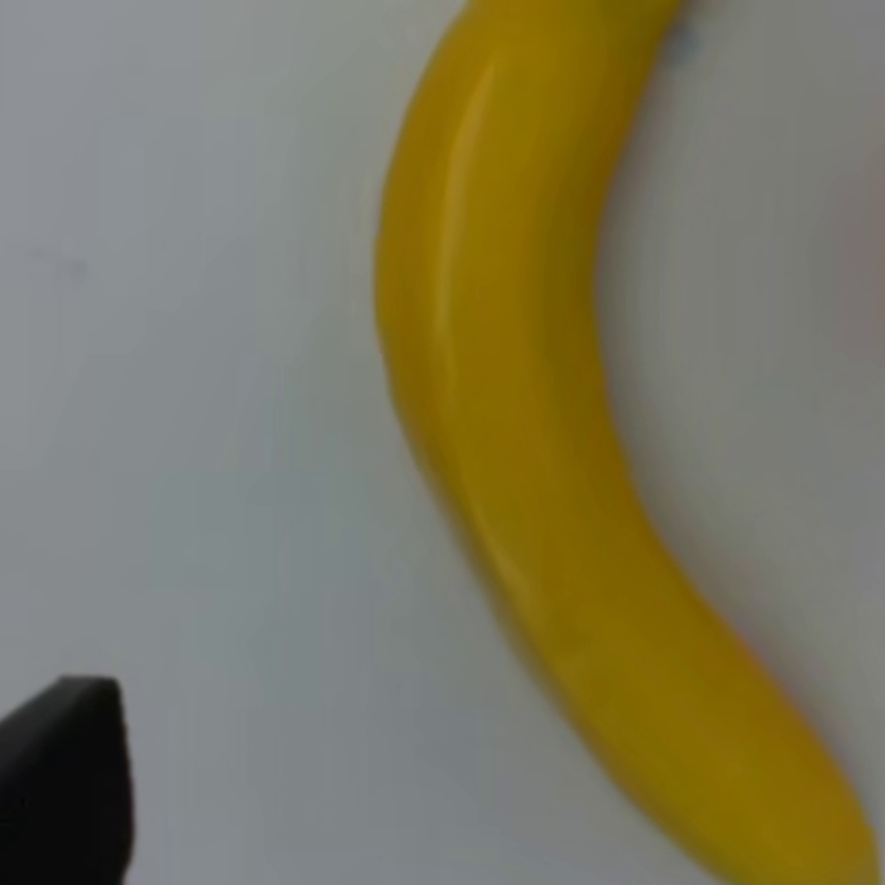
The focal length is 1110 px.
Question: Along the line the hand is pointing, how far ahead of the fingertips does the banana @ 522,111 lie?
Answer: 8.7 cm in the pointing direction.

